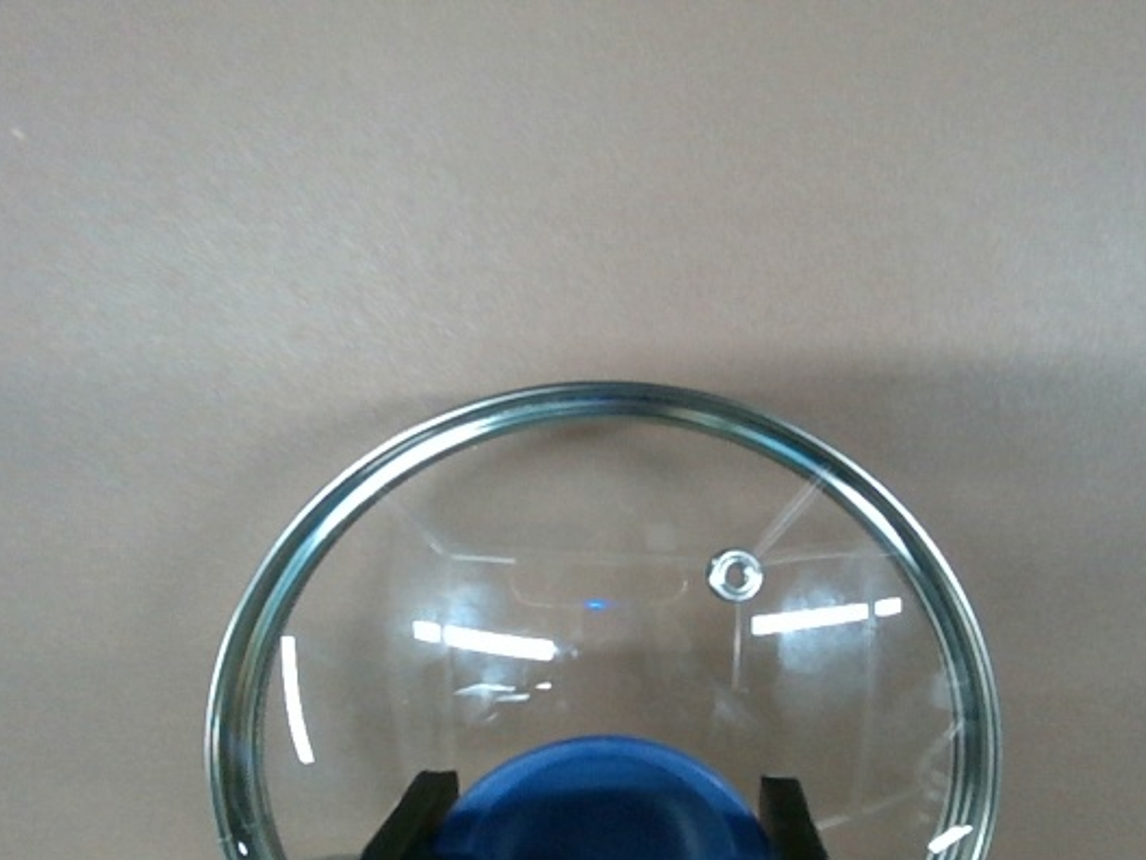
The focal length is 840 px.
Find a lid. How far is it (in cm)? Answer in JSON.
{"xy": [558, 563], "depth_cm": 22.6}
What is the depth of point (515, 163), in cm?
21.2
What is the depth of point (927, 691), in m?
0.225
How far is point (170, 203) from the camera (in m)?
0.208
